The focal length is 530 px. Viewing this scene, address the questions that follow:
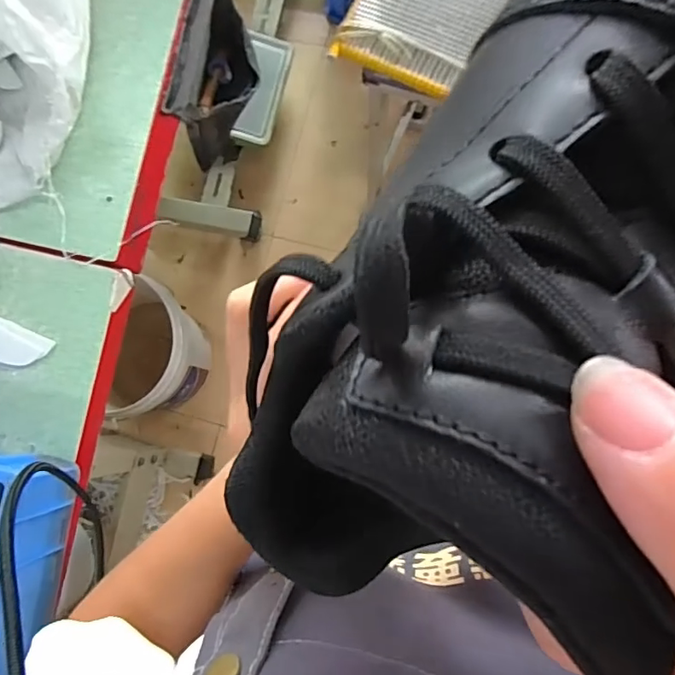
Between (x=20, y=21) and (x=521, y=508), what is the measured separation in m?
0.64

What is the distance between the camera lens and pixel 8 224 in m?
0.58

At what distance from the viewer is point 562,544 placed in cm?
7.3

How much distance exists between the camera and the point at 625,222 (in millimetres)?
96

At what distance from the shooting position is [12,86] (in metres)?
0.61

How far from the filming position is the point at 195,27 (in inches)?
25.49

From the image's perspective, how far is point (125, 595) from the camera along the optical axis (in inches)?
11.24

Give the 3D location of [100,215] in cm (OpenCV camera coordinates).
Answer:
(-26.8, -13.1, 58.7)

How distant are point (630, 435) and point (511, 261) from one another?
3.1 centimetres

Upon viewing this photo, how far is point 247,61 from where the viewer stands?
0.71 metres

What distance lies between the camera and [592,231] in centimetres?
9.1

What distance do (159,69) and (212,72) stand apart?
0.14m

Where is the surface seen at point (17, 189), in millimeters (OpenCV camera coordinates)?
(-372, -166, 598)

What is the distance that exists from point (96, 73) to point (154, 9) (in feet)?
0.31

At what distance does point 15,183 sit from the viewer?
597mm

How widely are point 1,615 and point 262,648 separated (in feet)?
1.27

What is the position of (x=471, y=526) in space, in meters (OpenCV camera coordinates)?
(0.018, 0.027, 0.074)
